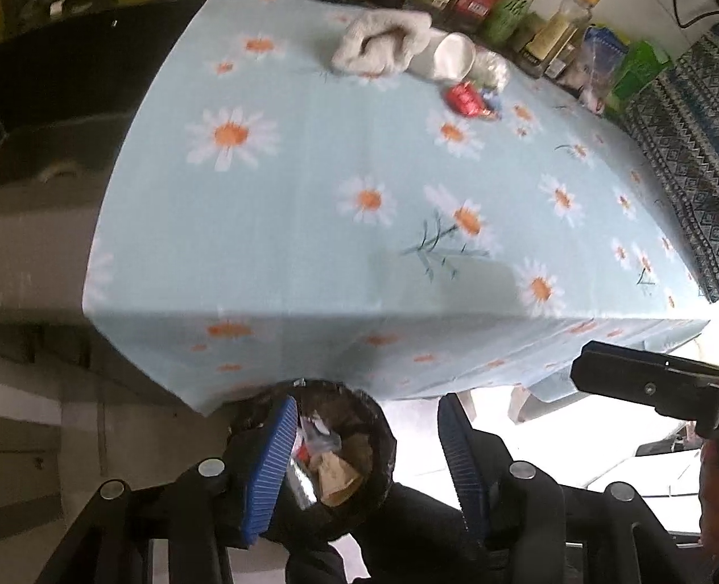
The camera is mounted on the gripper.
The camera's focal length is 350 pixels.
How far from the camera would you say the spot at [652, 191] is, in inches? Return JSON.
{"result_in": 18.6}
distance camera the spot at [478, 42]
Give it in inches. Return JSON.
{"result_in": 16.7}
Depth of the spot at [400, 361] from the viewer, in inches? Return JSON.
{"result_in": 12.7}
